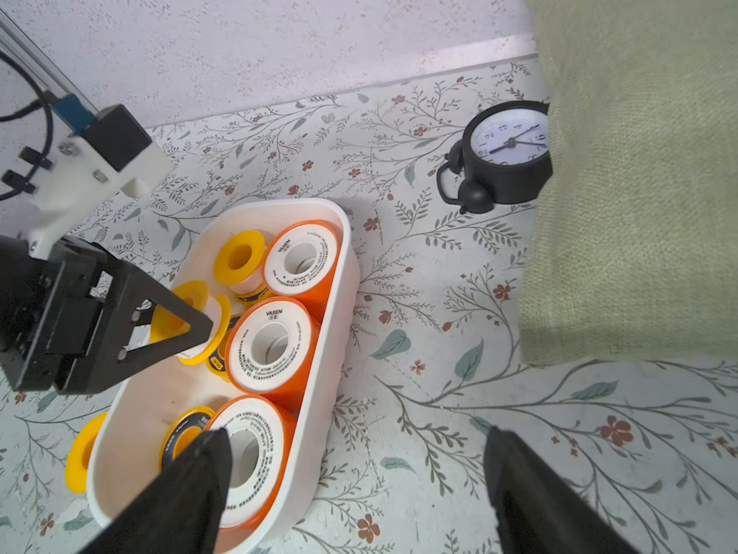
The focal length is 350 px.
> Pushing the yellow sealing tape spool at 78,458 over toward the clock: right or left, camera view?
1. right
2. left
1. right
> If detections are sorted by top-left-origin y in ascending order, which comes first, the yellow sealing tape spool at 78,458 or the clock?
1. the yellow sealing tape spool
2. the clock
2. the clock
> If this image were projected onto a see-through screen, is the clock on the left or right for viewers behind the screen?
1. right
2. left
2. left
> If the yellow sealing tape spool at 78,458 were moved to the opposite side of the gripper, would it then be to the right of the gripper from the camera's view?
1. yes
2. no
1. yes
